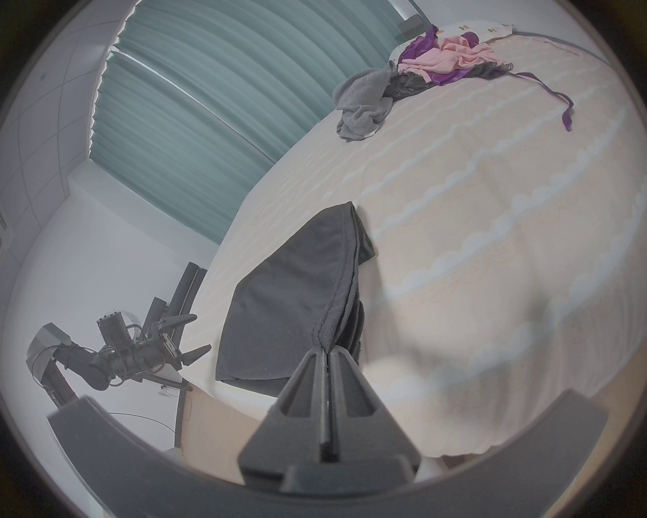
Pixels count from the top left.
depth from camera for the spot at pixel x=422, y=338 It's about 10.5 centimetres away.
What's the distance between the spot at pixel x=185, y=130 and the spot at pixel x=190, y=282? Estimated: 177.9 centimetres.
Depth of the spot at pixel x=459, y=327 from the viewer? 9.2 centimetres.
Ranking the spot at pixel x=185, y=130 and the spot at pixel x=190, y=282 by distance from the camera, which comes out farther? The more distant is the spot at pixel x=190, y=282.
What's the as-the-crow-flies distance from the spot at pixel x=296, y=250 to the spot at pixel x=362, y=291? The distance is about 11.5 centimetres.
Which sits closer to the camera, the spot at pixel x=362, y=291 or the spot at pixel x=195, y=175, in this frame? It looks like the spot at pixel x=362, y=291 is nearer.
